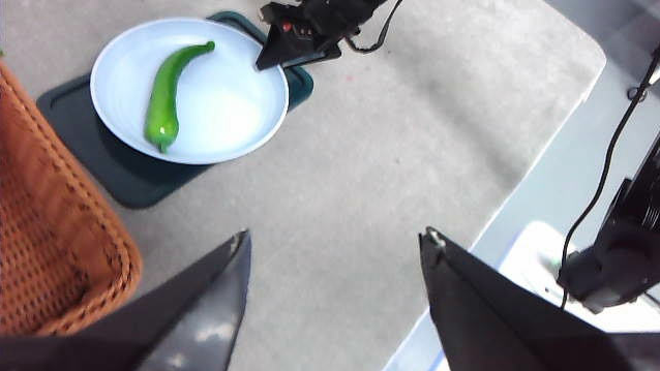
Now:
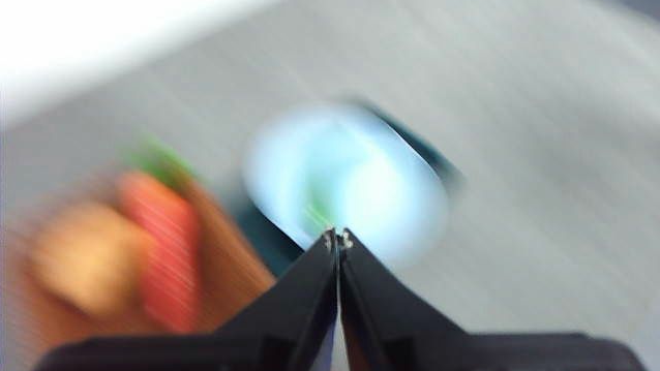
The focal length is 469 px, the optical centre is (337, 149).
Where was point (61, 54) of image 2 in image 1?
out of view
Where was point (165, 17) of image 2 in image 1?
out of view
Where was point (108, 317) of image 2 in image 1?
out of view
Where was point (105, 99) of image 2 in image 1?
out of view
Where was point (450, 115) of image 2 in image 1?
hidden
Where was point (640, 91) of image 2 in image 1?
[495, 37]
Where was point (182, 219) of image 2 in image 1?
out of view
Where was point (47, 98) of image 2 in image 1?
out of view
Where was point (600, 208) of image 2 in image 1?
[447, 141]
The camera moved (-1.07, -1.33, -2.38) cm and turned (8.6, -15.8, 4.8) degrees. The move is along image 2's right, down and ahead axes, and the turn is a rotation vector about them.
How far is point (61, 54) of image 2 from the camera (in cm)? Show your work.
In image 1: out of view, so can't triangulate
Estimated depth ~ 64.9 cm
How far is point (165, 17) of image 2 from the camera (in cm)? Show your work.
In image 1: out of view, so can't triangulate
Estimated depth ~ 73.1 cm
